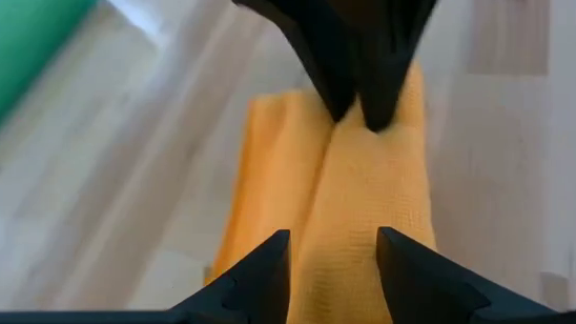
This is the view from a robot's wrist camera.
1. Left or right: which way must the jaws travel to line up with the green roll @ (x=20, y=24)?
Left.
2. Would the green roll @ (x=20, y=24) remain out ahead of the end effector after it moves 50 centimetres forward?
No.
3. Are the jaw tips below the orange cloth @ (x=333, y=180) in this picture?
Yes.
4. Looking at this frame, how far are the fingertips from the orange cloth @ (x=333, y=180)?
About 3.9 centimetres.
